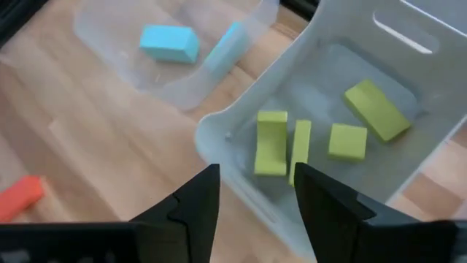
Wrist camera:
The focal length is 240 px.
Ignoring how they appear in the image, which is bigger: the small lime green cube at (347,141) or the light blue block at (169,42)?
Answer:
The light blue block
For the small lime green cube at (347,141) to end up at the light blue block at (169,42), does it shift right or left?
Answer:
Left
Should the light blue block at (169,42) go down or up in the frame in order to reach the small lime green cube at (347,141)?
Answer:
Down
